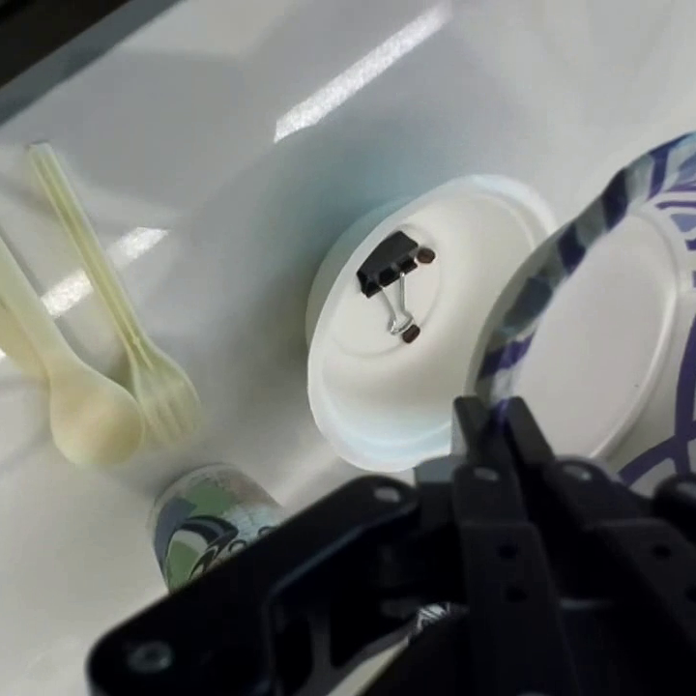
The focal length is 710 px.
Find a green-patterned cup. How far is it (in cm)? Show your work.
Location: (217, 523)
Edges: (153, 547), (257, 484)
Size in pixels = √((257 - 153)² + (547 - 484)²) = 122 px
Physical size ≈ 5.8 cm
Depth = focal length · physical size / size in pixels = 710 · 5.8 / 122 = 33.8 cm
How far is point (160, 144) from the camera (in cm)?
28.1
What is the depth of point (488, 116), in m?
0.37
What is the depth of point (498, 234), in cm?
36.3
